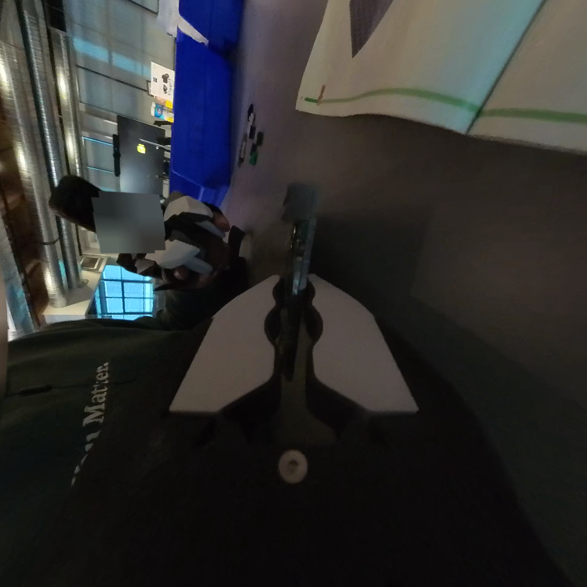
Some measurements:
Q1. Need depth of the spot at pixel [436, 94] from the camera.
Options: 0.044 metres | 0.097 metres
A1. 0.097 metres

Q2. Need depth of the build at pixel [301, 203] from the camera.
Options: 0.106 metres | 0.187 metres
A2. 0.106 metres

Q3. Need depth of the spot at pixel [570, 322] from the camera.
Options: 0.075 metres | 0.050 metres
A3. 0.075 metres

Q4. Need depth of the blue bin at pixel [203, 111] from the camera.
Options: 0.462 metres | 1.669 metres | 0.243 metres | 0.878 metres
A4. 0.462 metres

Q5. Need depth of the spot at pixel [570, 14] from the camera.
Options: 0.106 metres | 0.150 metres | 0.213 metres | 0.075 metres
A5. 0.075 metres

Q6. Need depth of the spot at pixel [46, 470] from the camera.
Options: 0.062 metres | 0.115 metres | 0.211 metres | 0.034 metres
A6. 0.211 metres

